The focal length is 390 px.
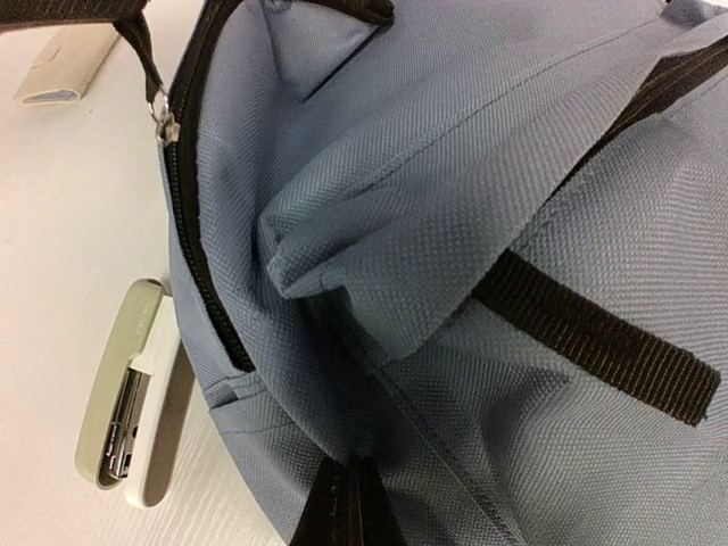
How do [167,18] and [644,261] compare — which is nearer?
[644,261]

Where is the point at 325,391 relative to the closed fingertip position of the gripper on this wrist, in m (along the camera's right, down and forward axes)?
(-0.009, -0.023, -0.002)

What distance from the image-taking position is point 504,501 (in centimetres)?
8.6

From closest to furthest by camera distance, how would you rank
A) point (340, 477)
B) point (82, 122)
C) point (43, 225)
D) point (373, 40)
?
point (340, 477), point (373, 40), point (43, 225), point (82, 122)

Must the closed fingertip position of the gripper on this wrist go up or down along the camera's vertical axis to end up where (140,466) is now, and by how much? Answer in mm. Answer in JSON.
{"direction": "down", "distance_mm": 31}

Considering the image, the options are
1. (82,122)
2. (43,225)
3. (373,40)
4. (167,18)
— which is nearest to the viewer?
(373,40)

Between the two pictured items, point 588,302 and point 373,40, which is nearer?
point 588,302

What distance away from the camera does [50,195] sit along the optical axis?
0.21 m

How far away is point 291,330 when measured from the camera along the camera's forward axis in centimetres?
9.2

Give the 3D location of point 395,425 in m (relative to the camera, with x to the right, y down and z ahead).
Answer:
(0.010, 0.040, 0.098)

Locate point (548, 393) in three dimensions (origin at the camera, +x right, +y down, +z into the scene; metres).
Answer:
(0.048, 0.030, 0.087)

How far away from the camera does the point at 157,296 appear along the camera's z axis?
0.17m

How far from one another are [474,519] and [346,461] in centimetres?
4.0

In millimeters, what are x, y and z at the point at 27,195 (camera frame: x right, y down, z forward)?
(-241, -58, 214)

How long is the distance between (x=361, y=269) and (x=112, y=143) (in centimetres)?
24.3

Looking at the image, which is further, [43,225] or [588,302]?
[43,225]

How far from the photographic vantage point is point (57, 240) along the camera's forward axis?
20.1 cm

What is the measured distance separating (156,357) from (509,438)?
0.14 meters

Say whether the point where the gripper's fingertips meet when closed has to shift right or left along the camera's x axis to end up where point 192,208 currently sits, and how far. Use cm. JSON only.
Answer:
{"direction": "left", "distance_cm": 4.5}

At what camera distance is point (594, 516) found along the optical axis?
0.08 metres

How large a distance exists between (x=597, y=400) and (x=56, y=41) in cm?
46.7

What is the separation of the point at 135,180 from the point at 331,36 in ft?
0.49

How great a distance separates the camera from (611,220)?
0.277 feet

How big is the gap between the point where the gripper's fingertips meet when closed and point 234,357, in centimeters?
4.4

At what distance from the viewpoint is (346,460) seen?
87 mm

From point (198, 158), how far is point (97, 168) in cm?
18.4

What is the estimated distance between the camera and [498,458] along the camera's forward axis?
8.8cm
